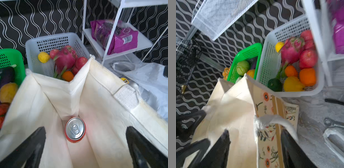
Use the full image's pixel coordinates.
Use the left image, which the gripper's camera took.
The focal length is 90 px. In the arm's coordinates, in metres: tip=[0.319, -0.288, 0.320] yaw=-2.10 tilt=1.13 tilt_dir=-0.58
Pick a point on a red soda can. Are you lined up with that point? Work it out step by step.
Red soda can: pixel (75, 130)
Spot straight below the gripper: (76, 150)
Gap right in the image ~ -0.008 m
Gap up in the image ~ 0.038 m
Image right, in the arm's axes = (cos(yaw), sin(yaw)) = (cos(-2.10), sin(-2.10)) = (-0.505, -0.863)
Image up, in the arm's axes = (-sin(yaw), cos(yaw)) = (0.863, -0.505)
Move = gap right * image right + gap up * image up = -0.008 * (-0.505, -0.863) + 0.038 * (0.863, -0.505) = (0.037, -0.012) m
Target = tip + move = (0.319, -0.288) + (0.037, -0.012) = (0.356, -0.300) m
Distance to move = sqrt(0.037**2 + (-0.012)**2) = 0.039 m
Lined up (within 0.02 m)? 0.039 >= 0.02, so no
